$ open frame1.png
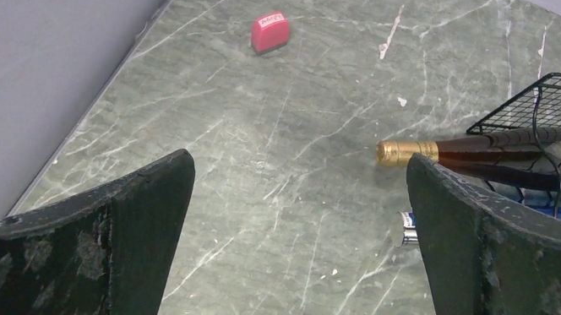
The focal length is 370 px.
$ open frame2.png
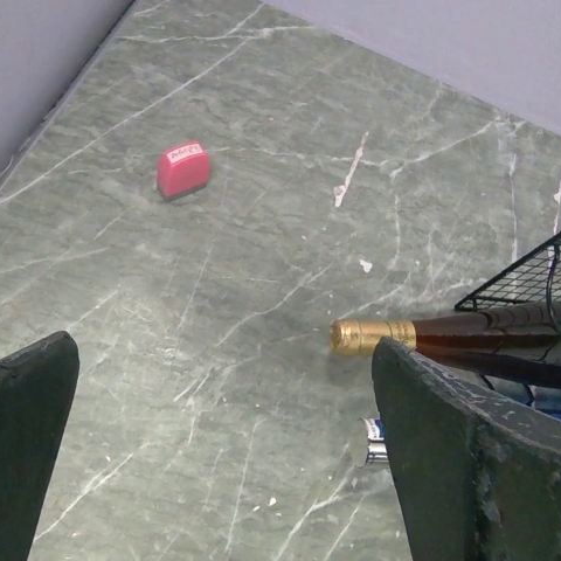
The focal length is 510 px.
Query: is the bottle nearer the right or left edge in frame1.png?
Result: right
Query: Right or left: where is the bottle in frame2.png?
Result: right
